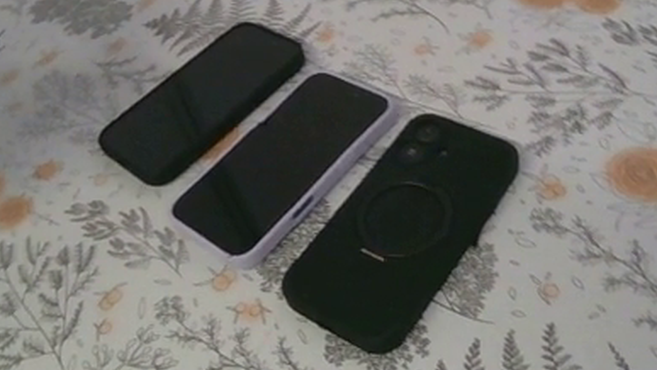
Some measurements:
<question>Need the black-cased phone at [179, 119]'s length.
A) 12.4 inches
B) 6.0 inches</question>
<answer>B)</answer>
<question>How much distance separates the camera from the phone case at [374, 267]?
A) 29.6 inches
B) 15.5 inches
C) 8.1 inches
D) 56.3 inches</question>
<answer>B)</answer>
